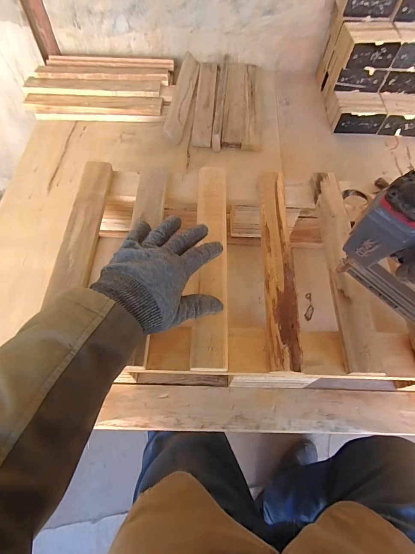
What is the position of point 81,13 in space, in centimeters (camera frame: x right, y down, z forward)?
(-33.5, -70.1, 81.7)

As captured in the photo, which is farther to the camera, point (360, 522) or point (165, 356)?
point (360, 522)

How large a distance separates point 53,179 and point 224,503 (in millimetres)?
726

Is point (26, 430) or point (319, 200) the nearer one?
point (26, 430)

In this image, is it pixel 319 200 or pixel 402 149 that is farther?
pixel 402 149

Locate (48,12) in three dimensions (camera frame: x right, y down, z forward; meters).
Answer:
(-0.425, -0.706, 0.822)

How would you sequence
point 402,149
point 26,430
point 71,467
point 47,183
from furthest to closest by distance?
1. point 402,149
2. point 47,183
3. point 71,467
4. point 26,430

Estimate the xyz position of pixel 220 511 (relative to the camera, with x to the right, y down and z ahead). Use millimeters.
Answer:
(18, 330, 433)

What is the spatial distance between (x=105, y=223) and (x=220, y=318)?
0.33 meters

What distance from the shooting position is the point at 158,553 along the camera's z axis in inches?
16.24

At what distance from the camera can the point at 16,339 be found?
0.26 m

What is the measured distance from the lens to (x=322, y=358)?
40.8 centimetres

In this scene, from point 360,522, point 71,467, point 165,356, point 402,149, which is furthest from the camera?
point 402,149

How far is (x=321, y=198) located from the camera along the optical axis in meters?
0.52

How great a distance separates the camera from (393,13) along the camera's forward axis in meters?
0.72

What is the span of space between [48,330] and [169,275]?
12.7 centimetres

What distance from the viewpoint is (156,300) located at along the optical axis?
320mm

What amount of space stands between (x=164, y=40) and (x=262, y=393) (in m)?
0.95

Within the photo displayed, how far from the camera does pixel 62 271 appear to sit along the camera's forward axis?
1.425 ft

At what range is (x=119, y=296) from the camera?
0.31 m

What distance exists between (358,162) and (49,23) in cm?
91.1

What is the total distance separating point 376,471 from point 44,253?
2.438 ft

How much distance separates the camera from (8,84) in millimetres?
985
